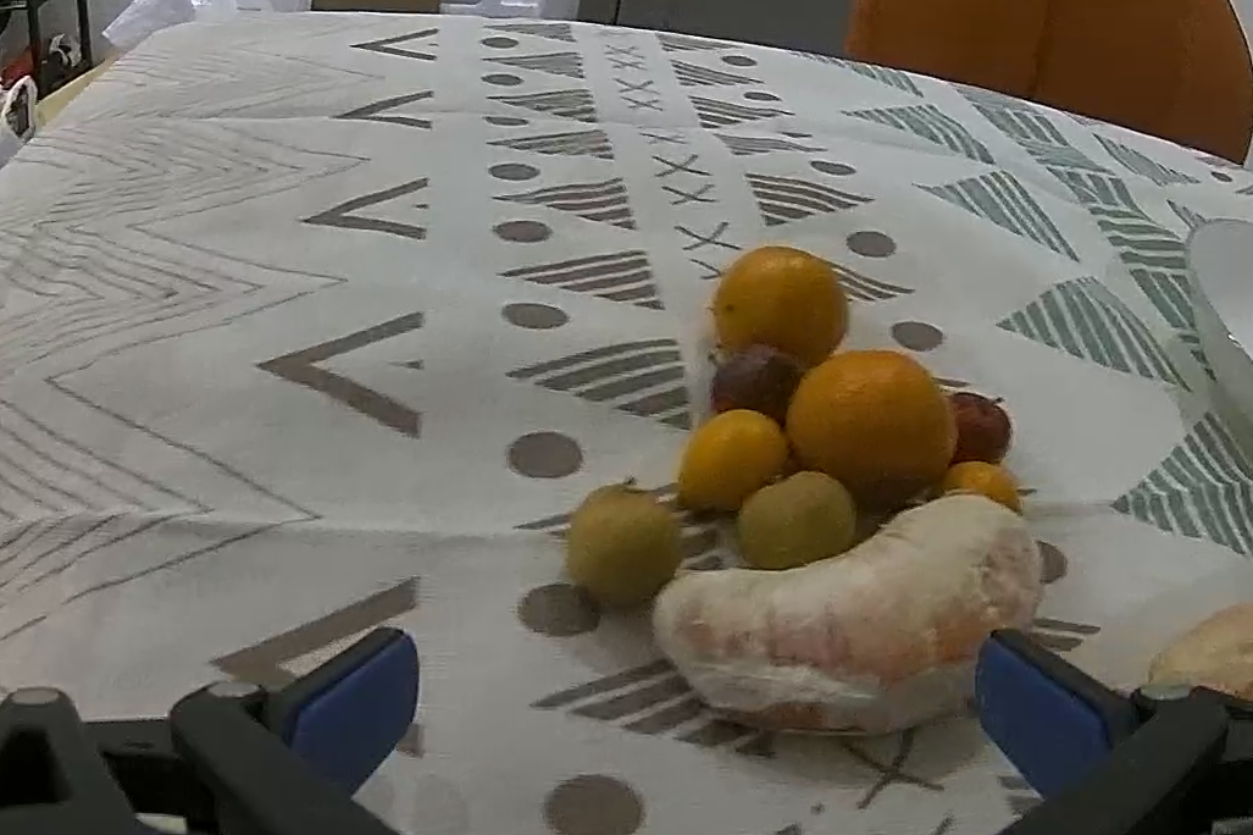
Prompt: Depth to the yellow fruit at [781, 299], please. Measure in cm. Digits only.
Response: 24.2

Prompt: How wide must the gripper open to fit around the small orange at [869, 420] (cm)? Digits only.
Response: 4.1

Prompt: i need the depth for the yellow-green fruit at [802, 520]
Measure in cm. Digits only.
Response: 19.9

Prompt: How far back from the lens is the small orange at [869, 420] (cm)? Digits only.
Response: 21.1

